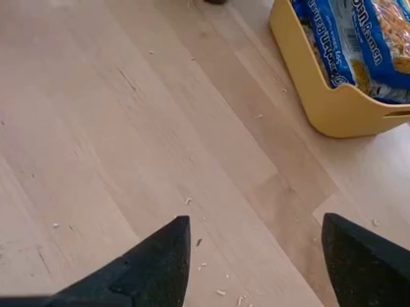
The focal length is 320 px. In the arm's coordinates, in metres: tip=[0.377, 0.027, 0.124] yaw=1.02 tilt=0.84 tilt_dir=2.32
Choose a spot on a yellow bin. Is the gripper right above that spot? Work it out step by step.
Yellow bin: at (356, 69)
Going straight down, the gripper lands at: (184, 281)
Offset right in the picture: about 0.141 m
Offset up in the picture: about 0.190 m
Picture right, in the arm's axes = (cos(yaw), sin(yaw)) = (cos(1.02), sin(1.02)) = (0.523, 0.852)
Picture up, in the arm's axes = (-sin(yaw), cos(yaw)) = (-0.852, 0.523)
Move = offset right * picture right + offset up * picture up = 0.141 * (0.523, 0.852) + 0.190 * (-0.852, 0.523) = (-0.088, 0.220) m
Goal = tip + move = (0.377, 0.027) + (-0.088, 0.220) = (0.289, 0.247) m
Distance to move = sqrt((-0.088)^2 + 0.220^2) = 0.237 m
Lined up (within 0.02 m)? 0.237 >= 0.02, so no
